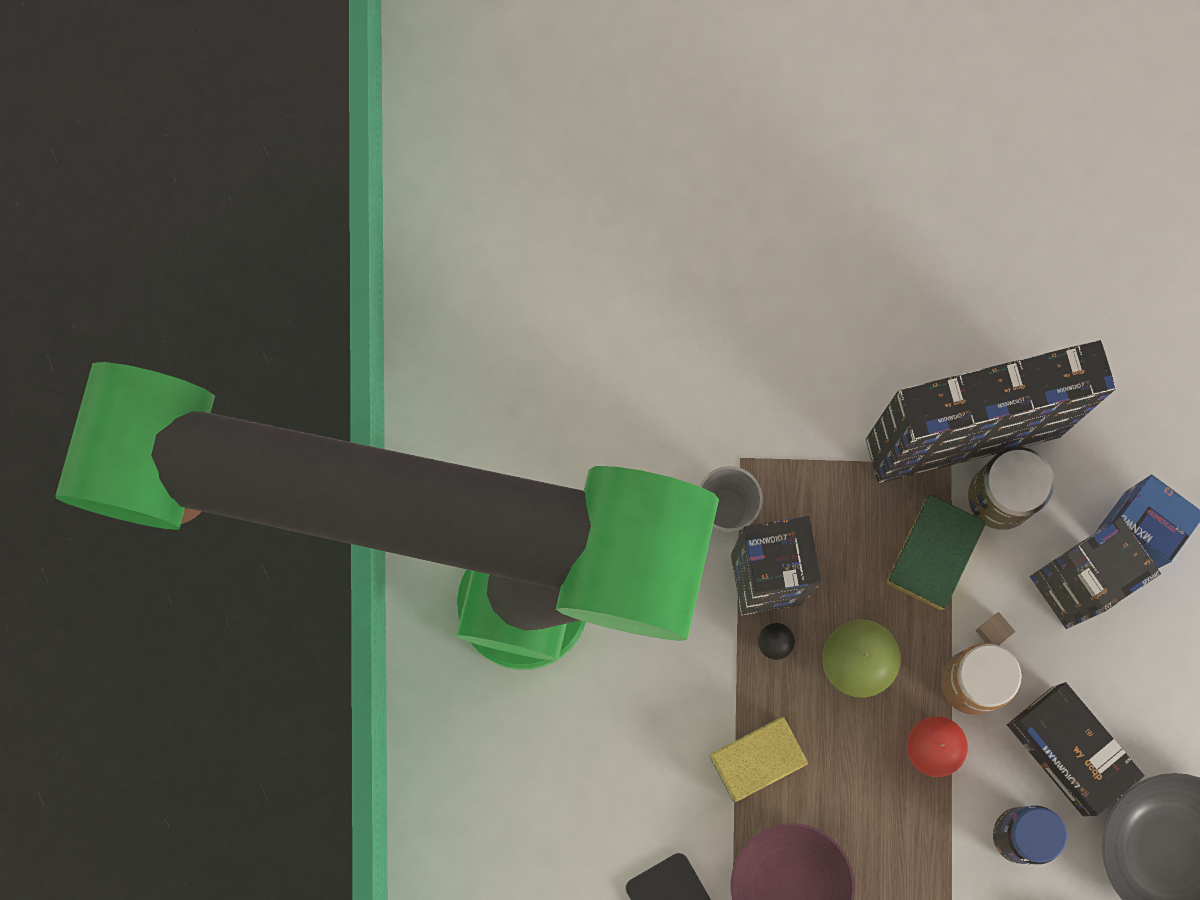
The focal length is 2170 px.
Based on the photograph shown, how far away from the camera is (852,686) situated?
228.9 centimetres

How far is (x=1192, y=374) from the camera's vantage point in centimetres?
241.5

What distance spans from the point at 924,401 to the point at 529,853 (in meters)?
0.65

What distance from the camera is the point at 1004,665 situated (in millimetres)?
2244

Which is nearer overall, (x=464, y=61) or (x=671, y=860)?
(x=671, y=860)

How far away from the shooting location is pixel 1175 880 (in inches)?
91.01

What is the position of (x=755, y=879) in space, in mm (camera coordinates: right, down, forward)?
(166, 458, 2307)

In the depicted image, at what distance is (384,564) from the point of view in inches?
93.01

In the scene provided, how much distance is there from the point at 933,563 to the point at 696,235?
454mm

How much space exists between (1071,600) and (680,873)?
504mm

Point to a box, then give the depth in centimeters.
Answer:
(1156, 518), 226.6 centimeters

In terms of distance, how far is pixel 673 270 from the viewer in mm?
2434

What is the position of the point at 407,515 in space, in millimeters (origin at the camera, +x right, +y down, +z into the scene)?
(-156, 53, 1752)

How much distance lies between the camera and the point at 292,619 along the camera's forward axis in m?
3.31

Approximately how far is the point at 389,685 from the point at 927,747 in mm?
580

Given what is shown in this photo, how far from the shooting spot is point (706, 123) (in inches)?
97.07

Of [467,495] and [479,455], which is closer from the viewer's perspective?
[467,495]

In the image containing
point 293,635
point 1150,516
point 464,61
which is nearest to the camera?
point 1150,516
